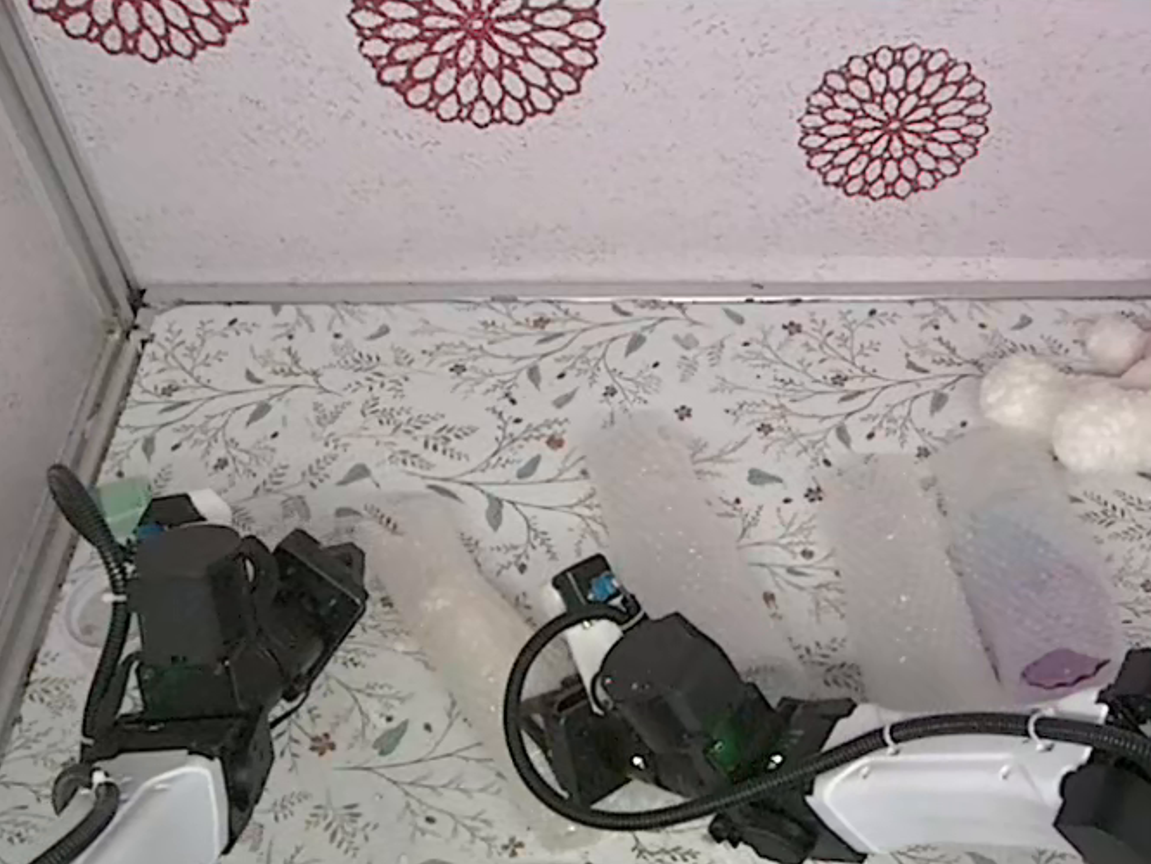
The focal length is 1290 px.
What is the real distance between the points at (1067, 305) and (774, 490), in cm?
36.4
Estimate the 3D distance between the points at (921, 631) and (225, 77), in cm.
73.3
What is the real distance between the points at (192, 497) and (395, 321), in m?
0.42
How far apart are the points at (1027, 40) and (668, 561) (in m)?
0.54
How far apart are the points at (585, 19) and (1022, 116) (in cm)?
39.4
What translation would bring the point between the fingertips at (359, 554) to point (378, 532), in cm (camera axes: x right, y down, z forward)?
-0.9, -0.7, 9.9
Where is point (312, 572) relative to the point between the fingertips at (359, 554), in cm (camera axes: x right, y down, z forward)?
-0.1, -0.1, -11.2
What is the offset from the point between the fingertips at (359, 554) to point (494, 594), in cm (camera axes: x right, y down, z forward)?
8.5, 3.8, 7.0
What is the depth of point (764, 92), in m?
1.12
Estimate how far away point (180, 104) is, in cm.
111.6
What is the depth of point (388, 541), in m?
1.00
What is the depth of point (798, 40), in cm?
108.3
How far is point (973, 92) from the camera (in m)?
1.13
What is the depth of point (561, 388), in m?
1.17
